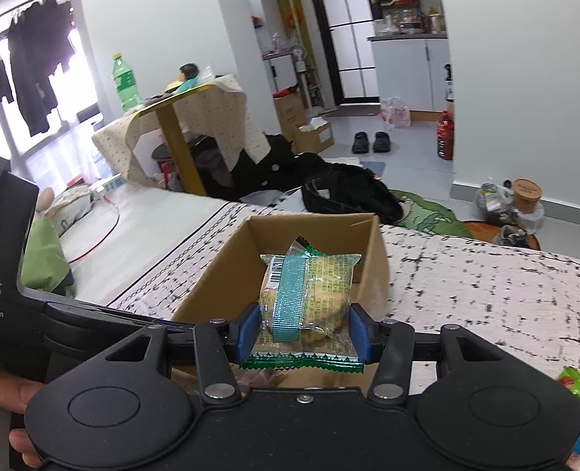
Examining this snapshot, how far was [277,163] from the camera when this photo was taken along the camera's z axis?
1464mm

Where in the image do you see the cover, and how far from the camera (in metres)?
(488, 293), 0.255 metres

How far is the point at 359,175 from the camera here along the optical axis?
3.657 feet

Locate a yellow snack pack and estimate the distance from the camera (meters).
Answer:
(308, 293), 0.134 meters

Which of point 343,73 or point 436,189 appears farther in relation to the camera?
point 343,73

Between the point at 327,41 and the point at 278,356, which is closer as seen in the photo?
the point at 278,356

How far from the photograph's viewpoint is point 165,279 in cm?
44.8

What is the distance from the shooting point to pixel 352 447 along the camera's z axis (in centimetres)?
4.0

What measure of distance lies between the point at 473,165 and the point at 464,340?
1283mm

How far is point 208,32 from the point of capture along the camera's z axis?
1.330 meters

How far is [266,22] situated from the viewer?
2.390 meters

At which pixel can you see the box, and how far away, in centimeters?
(235,263), 32.1 centimeters

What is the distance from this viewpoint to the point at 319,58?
2698mm

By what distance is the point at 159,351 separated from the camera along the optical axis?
0.235 feet

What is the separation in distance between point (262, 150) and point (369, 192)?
0.456 metres

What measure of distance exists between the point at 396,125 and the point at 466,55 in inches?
50.32

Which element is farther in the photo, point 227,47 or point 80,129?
point 80,129

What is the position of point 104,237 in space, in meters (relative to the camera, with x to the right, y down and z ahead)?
(-0.500, 0.004, 0.655)

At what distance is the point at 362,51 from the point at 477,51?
2050mm

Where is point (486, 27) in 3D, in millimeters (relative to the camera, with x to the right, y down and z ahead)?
(716, -787, 663)
